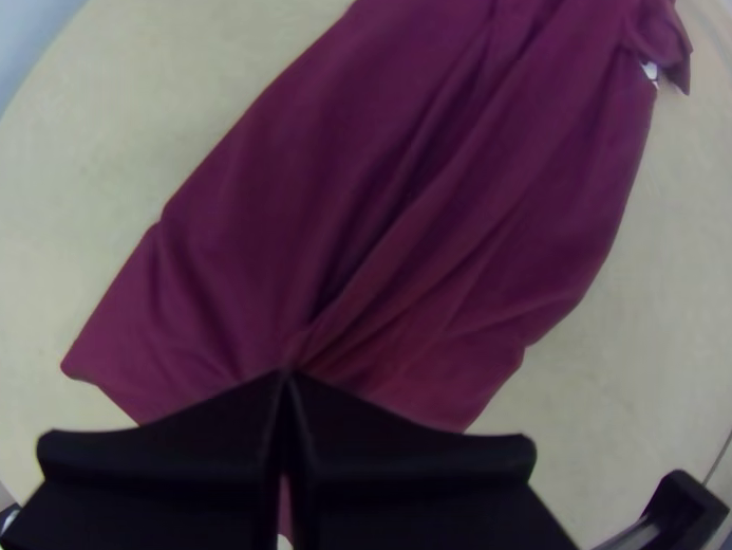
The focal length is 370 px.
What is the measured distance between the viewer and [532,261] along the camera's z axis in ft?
0.588

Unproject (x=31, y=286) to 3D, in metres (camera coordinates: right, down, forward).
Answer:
(-0.232, 0.006, 0.176)

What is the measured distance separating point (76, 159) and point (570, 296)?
0.322 metres

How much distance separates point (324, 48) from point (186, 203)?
4.65 inches

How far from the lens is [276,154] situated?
172 millimetres

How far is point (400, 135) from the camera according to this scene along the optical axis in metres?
0.176

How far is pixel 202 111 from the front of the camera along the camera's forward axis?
0.603 feet

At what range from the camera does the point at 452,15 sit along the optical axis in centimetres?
17.8

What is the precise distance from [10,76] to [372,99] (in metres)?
0.327

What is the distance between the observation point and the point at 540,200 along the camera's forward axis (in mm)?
181

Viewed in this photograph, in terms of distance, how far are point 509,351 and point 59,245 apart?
28.4cm

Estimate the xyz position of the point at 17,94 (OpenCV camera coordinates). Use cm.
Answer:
(-28.4, -16.5, 17.4)

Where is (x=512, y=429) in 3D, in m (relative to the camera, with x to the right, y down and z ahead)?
(0.093, 0.089, 0.193)

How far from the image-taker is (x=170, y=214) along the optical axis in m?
0.169

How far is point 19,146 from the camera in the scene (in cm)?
17.5

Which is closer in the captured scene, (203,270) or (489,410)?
(203,270)

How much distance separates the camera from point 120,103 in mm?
180

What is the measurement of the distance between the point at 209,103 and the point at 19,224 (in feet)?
0.571

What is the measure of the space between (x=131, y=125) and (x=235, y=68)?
0.076m
